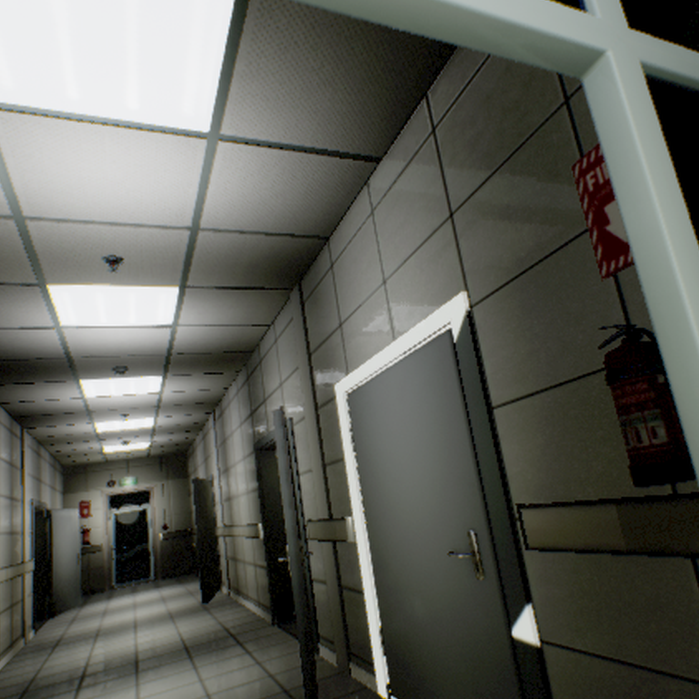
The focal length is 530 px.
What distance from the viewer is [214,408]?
1000 centimetres

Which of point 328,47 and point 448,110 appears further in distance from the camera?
point 448,110

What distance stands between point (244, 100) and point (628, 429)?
2.31 metres

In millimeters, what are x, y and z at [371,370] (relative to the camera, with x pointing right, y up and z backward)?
(165, -139, -3504)

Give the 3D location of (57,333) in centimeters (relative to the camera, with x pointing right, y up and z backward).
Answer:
(-276, 14, -536)

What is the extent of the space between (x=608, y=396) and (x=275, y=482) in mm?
5544

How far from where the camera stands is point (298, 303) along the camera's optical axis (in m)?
4.92

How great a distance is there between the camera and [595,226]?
1.78 metres

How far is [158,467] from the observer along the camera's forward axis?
1538 cm

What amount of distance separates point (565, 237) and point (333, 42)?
1377mm

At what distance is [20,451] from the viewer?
894cm

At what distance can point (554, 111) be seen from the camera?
6.39 feet

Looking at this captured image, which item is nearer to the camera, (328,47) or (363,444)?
(328,47)

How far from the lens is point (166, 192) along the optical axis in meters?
3.36

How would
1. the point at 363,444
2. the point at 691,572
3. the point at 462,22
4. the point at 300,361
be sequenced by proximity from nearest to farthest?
1. the point at 462,22
2. the point at 691,572
3. the point at 363,444
4. the point at 300,361

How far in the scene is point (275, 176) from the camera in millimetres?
3322

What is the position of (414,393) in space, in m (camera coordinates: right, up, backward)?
(0.39, -0.25, -2.99)

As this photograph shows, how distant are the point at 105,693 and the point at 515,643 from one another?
4.36 m

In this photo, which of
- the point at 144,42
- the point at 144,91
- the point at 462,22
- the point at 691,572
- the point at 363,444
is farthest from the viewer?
the point at 363,444

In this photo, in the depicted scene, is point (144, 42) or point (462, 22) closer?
point (462, 22)

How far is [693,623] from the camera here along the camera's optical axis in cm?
147

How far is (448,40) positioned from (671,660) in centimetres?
183

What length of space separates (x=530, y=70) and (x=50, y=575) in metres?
12.2
